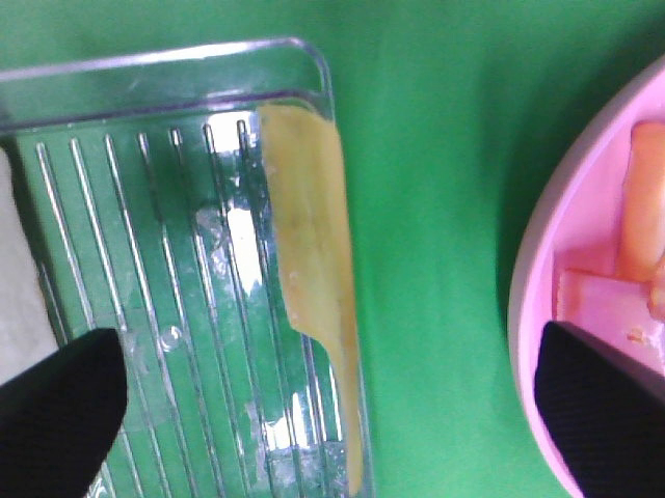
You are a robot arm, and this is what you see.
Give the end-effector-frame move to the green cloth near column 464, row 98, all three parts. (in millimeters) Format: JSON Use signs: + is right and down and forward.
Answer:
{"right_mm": 47, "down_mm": -51, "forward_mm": 79}
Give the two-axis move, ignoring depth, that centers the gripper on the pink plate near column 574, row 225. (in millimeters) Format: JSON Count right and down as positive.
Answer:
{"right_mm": 88, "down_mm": -7}
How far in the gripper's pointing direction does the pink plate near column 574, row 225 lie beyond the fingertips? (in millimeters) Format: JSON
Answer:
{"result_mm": 69}
